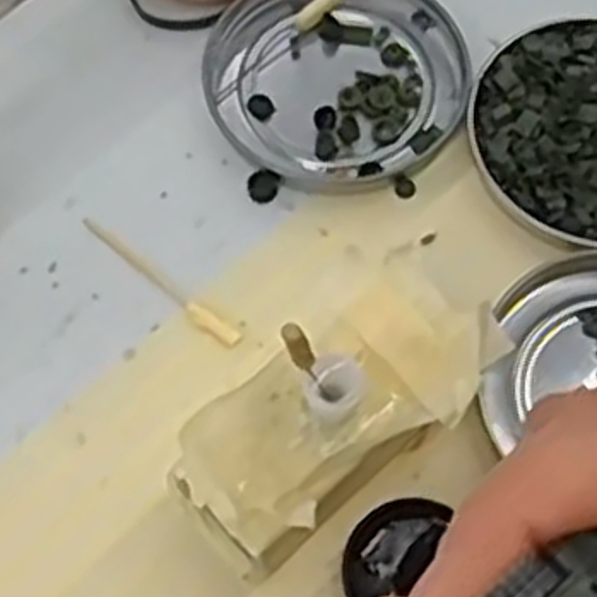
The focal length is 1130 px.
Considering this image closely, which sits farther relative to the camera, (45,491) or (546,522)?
(45,491)

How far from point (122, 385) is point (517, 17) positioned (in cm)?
17.3

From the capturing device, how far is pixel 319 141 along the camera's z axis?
0.337m

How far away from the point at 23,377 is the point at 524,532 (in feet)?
0.632

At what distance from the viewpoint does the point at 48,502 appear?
0.298 m

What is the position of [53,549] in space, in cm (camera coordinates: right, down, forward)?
(-6.2, 6.4, 29.3)

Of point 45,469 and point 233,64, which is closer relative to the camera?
point 45,469

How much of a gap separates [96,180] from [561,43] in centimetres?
14.6

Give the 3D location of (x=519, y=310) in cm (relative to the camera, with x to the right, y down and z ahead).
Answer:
(6.3, 0.3, 32.0)

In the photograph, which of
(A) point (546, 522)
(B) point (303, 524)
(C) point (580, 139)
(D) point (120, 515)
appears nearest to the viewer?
(A) point (546, 522)

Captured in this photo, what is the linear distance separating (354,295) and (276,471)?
5.0 cm

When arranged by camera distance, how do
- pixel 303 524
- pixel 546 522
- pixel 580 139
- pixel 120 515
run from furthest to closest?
pixel 580 139 > pixel 120 515 > pixel 303 524 > pixel 546 522

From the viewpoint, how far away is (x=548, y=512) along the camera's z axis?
153mm

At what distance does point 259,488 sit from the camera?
264 mm

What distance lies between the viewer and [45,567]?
0.291 m

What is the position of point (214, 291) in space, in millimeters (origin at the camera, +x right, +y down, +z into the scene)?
(-24, -2, 320)

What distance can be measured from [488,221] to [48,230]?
0.419 ft

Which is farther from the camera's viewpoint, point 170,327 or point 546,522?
point 170,327

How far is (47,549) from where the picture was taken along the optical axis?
11.54 inches

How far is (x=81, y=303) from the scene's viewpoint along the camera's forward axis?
0.321 metres

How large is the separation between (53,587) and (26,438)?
0.040 m

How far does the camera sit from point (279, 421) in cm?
27.2

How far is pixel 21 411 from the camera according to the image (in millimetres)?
309
